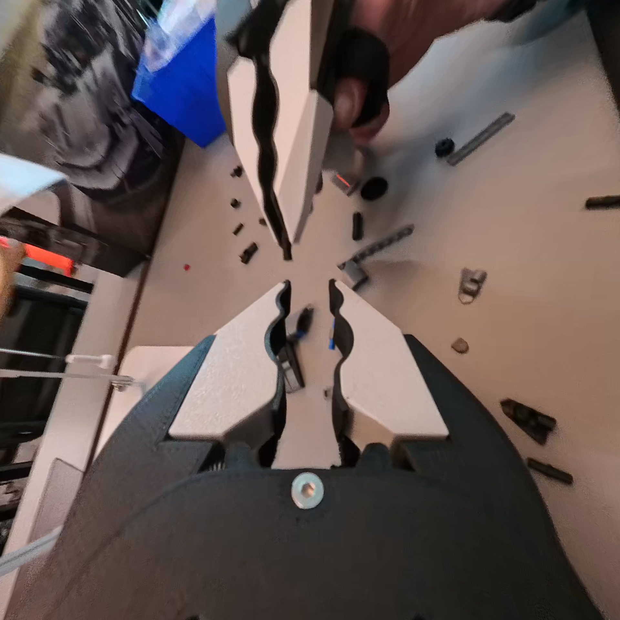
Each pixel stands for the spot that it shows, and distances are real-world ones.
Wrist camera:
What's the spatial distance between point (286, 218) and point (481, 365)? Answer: Roughly 5.6 in.
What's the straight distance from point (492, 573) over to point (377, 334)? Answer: Roughly 2.5 in.
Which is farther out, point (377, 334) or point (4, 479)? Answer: Point (4, 479).
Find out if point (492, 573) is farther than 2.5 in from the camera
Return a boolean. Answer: False
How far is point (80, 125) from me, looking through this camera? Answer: Roughly 13.4 in.
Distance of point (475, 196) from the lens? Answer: Roughly 7.4 in.
